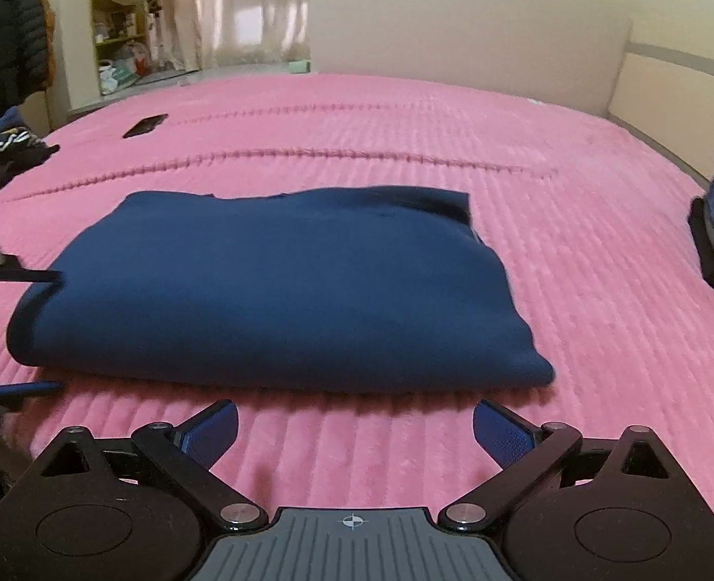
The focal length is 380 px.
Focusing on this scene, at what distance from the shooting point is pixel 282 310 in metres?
0.199

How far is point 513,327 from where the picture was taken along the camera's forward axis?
0.219 meters

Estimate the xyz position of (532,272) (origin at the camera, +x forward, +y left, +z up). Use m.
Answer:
(0.303, -0.150, 0.016)

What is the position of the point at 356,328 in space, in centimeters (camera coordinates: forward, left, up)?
(19.8, 0.0, -2.0)

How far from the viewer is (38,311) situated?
179 mm

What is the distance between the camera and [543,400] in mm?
206

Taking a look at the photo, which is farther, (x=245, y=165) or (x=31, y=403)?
(x=245, y=165)

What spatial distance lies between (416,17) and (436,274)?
3.926 feet

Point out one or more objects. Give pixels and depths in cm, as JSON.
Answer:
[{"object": "pink bedspread", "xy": [584, 283], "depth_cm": 29.5}, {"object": "folded navy garment", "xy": [277, 289], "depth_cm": 20.9}]

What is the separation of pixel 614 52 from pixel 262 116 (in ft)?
4.257

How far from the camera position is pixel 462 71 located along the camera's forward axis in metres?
1.115

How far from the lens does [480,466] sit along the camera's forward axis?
0.561ft

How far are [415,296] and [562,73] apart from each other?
1.347 meters

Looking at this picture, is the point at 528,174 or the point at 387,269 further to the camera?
the point at 528,174

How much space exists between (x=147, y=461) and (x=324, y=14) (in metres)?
1.364

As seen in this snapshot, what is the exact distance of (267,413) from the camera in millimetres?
194

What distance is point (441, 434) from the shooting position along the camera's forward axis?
187mm

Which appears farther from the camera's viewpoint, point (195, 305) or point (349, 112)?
point (349, 112)
